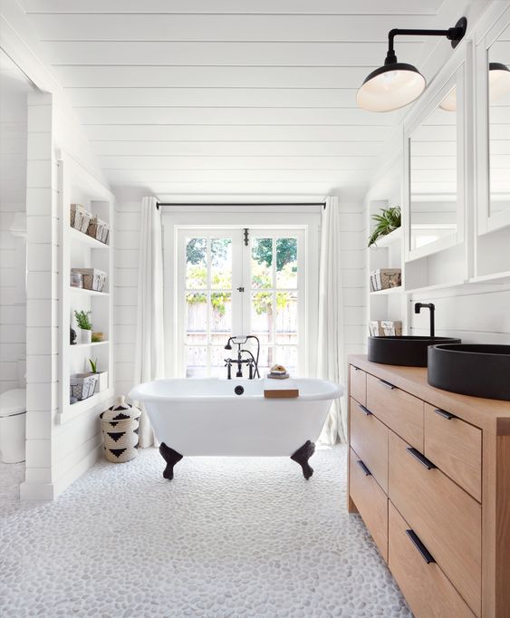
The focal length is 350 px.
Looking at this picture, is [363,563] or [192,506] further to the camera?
[192,506]

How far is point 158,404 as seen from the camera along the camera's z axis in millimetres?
2357

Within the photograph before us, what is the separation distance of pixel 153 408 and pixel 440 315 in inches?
74.2

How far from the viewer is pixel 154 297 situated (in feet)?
10.2

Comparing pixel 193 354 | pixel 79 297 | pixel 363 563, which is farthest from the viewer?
pixel 193 354

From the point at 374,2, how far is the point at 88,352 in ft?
9.91

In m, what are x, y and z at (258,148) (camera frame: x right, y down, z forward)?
(0.03, -1.19, 2.63)

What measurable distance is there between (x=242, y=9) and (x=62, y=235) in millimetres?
1651

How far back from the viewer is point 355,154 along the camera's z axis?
8.91 ft

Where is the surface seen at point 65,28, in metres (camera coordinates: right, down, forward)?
(-0.99, -1.46, 1.84)

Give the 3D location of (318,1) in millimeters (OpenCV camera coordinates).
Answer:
(305, -1480, 1701)

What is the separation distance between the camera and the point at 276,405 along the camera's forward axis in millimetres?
2350

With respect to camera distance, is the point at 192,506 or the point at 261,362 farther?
the point at 261,362

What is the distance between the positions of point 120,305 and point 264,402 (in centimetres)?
169

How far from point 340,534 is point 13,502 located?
6.52 ft

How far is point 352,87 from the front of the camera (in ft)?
7.08

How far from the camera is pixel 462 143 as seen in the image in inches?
56.1

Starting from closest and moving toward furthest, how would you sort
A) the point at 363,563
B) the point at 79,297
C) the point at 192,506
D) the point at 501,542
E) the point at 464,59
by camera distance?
the point at 501,542 < the point at 464,59 < the point at 363,563 < the point at 192,506 < the point at 79,297

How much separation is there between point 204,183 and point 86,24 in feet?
4.41

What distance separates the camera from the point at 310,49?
1931mm

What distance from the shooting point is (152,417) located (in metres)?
2.44

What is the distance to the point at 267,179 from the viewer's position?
298 cm

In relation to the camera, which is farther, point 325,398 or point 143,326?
point 143,326
